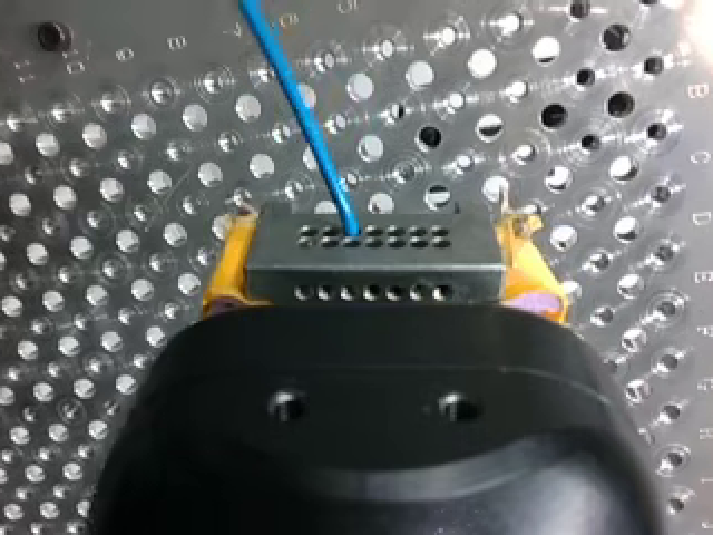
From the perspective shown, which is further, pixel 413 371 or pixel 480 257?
pixel 480 257

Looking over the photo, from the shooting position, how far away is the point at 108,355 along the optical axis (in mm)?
277

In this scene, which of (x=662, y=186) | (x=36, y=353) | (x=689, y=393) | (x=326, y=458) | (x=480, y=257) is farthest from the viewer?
(x=36, y=353)

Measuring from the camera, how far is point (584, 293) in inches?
9.21

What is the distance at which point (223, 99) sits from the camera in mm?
234

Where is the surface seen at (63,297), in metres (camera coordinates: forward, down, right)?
(0.272, 0.012, -0.119)

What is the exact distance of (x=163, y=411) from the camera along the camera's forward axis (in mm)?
79

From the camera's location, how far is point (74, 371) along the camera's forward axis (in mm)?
283

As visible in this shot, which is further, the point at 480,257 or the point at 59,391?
the point at 59,391

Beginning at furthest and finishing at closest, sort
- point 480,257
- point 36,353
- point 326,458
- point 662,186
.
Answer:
point 36,353
point 662,186
point 480,257
point 326,458

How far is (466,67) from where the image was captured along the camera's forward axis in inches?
8.53

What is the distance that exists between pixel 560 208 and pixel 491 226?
10.7 cm

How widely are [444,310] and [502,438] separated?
0.024 meters

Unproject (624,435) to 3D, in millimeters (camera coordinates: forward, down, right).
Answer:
(79, 20, 32)

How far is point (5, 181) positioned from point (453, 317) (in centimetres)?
22.8

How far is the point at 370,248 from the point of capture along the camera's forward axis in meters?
0.123

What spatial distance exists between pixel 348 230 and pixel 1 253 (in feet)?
0.661

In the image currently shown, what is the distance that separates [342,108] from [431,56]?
0.111ft

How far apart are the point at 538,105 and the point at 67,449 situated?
0.798 ft

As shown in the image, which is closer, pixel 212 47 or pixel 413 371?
pixel 413 371

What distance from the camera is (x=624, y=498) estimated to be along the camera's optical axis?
0.242 feet

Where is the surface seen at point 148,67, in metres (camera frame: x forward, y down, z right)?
(0.235, -0.070, -0.073)

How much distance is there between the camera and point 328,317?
92 mm
